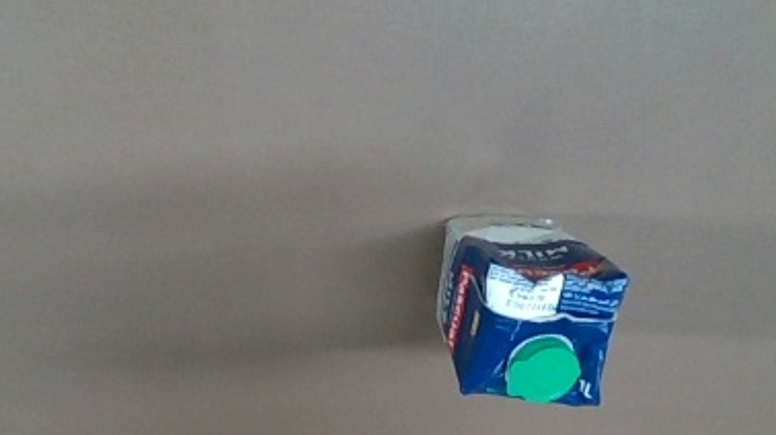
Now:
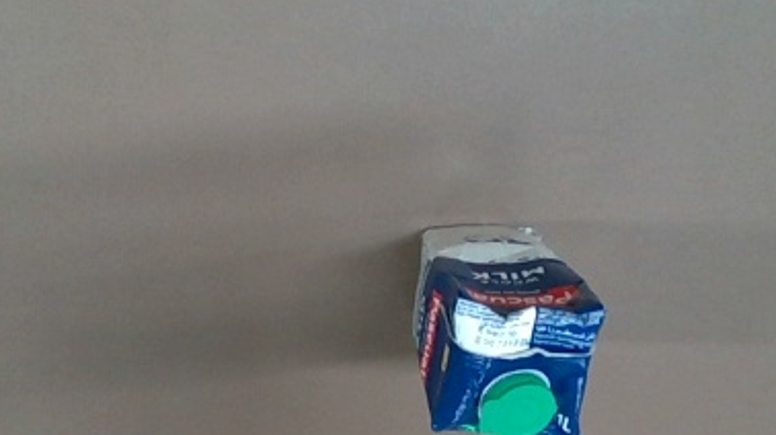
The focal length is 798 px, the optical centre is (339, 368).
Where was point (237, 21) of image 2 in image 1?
[277, 14]
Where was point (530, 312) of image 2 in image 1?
[558, 279]
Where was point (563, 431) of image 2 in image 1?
[584, 398]
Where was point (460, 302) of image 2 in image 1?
[493, 268]
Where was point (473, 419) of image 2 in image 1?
[500, 382]
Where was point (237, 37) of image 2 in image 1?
[277, 30]
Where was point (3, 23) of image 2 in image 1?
[54, 10]
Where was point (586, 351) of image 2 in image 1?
[609, 317]
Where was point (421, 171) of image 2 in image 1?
[448, 162]
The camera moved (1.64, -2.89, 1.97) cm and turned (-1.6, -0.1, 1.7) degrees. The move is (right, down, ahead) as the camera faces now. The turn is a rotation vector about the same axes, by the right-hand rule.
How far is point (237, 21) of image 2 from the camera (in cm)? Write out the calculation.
Match in image 1: (277, 14)
Lens distortion: small
Corrected for the turn = (277, 14) rotated by (1.6, 0.1, -1.7) degrees = (267, -11)
Shift in y = -11 − 21 = -32 px
Pixels from centre = -11 − 368 = -379 px
Depth = (focal length × move down − pixels from centre × move ahead) ÷ shift = (798 × (-2.89) − (-379) × 1.97) ÷ (-32) = (-2306.22 − (-746.63)) ÷ (-32) = -1559.59 ÷ (-32) = 48.7 cm
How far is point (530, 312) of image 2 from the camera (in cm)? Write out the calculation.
Match in image 1: (558, 279)
Lens distortion: small
Corrected for the turn = (558, 279) rotated by (1.6, 0.1, -1.7) degrees = (557, 250)
Shift in y = 250 − 312 = -62 px
Pixels from centre = 250 − 368 = -118 px
Depth = (focal length × move down − pixels from centre × move ahead) ÷ shift = (798 × (-2.89) − (-118) × 1.97) ÷ (-62) = (-2306.22 − (-232.46)) ÷ (-62) = -2073.76 ÷ (-62) = 33.4 cm
